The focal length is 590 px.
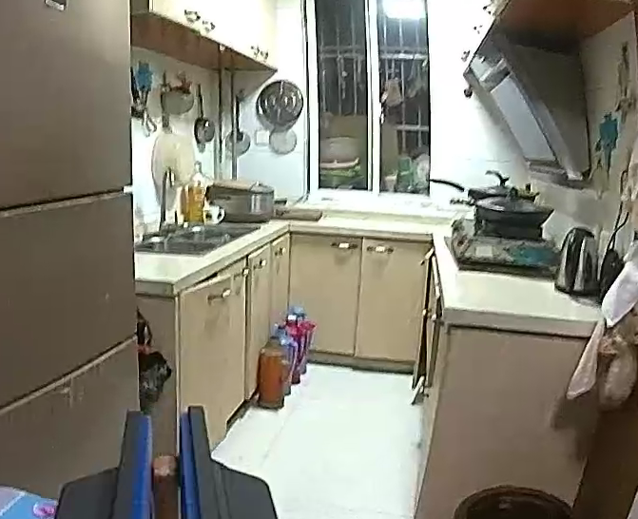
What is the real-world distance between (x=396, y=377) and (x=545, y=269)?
4.321 ft

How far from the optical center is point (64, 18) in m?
0.968

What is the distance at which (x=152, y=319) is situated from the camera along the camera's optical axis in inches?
69.52

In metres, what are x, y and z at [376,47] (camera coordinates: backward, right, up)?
(-3.437, 0.401, 1.292)

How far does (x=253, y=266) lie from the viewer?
251.4 cm

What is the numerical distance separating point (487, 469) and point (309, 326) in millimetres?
1557

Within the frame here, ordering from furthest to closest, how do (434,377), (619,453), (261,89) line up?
(261,89)
(434,377)
(619,453)

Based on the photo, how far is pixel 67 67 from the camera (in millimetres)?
999

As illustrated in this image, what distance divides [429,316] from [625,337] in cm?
128.7

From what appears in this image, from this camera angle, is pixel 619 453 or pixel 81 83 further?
pixel 619 453

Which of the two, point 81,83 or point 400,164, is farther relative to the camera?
point 400,164

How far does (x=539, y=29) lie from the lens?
185.2cm

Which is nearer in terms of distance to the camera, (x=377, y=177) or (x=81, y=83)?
(x=81, y=83)

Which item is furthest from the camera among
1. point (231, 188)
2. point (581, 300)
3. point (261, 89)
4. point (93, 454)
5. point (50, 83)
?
point (261, 89)

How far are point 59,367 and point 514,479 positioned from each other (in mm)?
1357

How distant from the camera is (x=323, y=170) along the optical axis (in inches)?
142.70

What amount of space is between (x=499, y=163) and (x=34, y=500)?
9.936ft

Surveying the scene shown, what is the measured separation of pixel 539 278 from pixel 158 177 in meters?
1.772

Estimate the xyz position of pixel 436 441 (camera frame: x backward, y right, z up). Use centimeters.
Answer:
(-166.3, 37.0, -52.6)

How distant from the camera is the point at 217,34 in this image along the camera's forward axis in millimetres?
2364

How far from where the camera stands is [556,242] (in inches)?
83.82

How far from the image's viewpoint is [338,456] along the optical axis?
2307mm

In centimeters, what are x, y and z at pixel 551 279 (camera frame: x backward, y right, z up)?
(-201.7, 86.1, -6.3)
